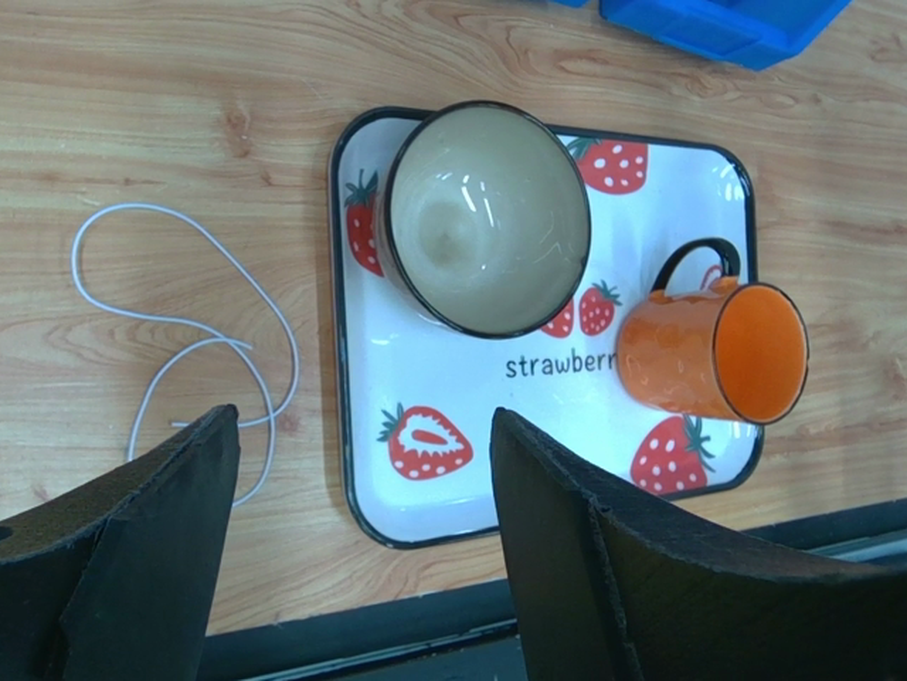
If I pad the canvas so the orange mug ends up centred, which side needs no padding, right or left?
Left.
If someone accidentally deleted half the image and the orange mug survived, which half went, right or left?
Left.
